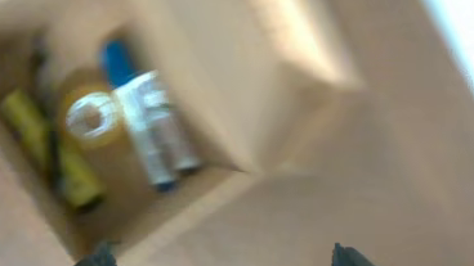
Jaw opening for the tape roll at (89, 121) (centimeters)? ~5.1 centimeters
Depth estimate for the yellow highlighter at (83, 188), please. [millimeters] ~356 millimeters
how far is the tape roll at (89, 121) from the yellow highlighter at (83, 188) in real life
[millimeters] ~59 millimeters
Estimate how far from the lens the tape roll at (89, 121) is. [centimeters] ~37.3 centimeters
